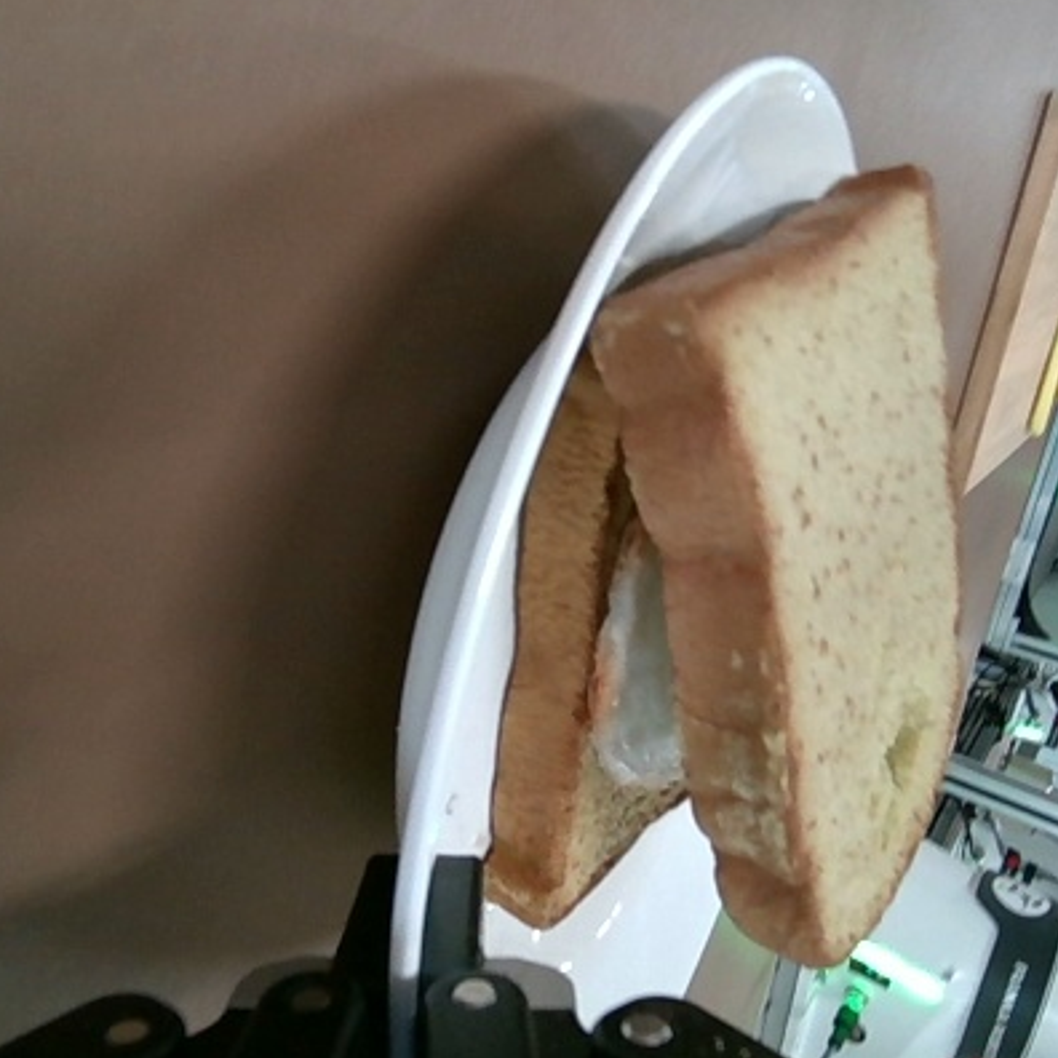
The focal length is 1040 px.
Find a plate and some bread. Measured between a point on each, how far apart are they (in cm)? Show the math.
Plate: pixel (757, 145), depth ≈ 17.7 cm
Bread: pixel (776, 367), depth ≈ 14.8 cm
Gap across the image ≈ 4.3 cm
Depth gap = 17.7 - 14.8 = 2.9 cm
Straight-line distance = √(gap across the image² + depth gap²) = √(4.3² + 2.9²) = 5.2 cm
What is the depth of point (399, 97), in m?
0.14
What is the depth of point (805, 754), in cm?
16.2
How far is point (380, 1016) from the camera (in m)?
0.13
